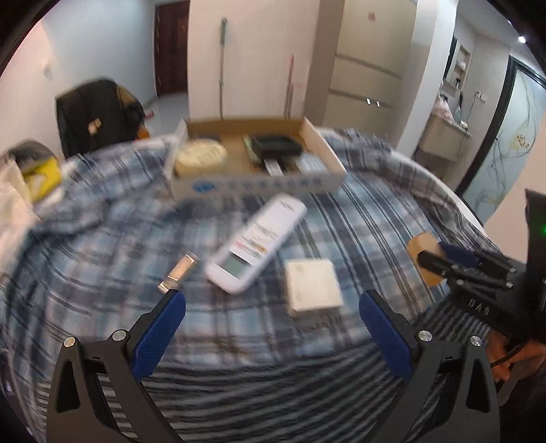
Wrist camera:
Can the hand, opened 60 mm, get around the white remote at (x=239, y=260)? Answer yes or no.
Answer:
yes
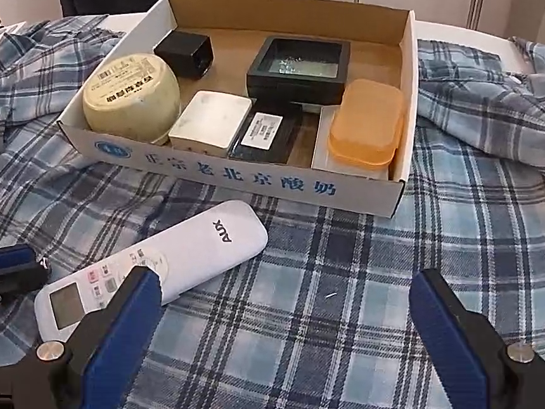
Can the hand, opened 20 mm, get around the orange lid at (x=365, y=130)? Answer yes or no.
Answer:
no
